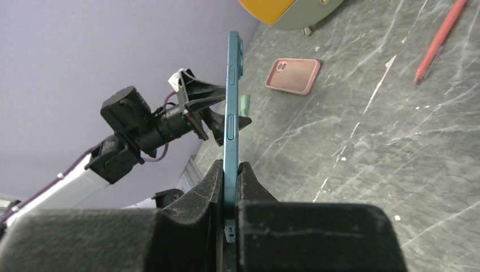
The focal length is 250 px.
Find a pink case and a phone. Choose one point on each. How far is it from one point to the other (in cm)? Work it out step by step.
Pink case: at (294, 72), depth ≈ 55.6 cm
Phone: at (235, 42), depth ≈ 17.1 cm
Gap across the image ≈ 14.2 cm
Depth gap = 55.6 − 17.1 = 38.5 cm
Straight-line distance = √(gap across the image² + depth gap²) = √(14.2² + 38.5²) = 41.0 cm
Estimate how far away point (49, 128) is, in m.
0.670
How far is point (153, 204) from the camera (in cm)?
55.6
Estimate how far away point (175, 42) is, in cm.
72.2
